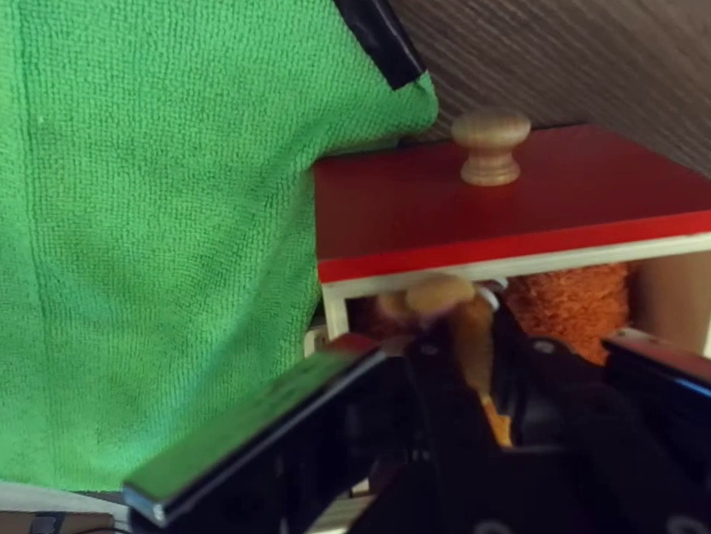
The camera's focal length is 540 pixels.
Give me the range from the camera to point <261, 259>. Use cm. A rough figure will do. 24
Identify whichever of the brown toy near <441, 295> and point <205, 126> lies farther from the camera. point <205, 126>
For this image, determine the depth of point <662, 469>. Use cm. A rough figure will do. 8
Camera distance of point <689, 140> (cm)? A rough figure will do. 22
Can you tell how far point <89, 342> is from the camera (cm)? A rough figure will do. 26
Which of point <324, 386> and point <113, 436> is at the front, depth-wise? point <324, 386>
Estimate the real-world distance between the brown toy near <441, 295> and point <89, 342>. Use cm. A rough figure will do. 19
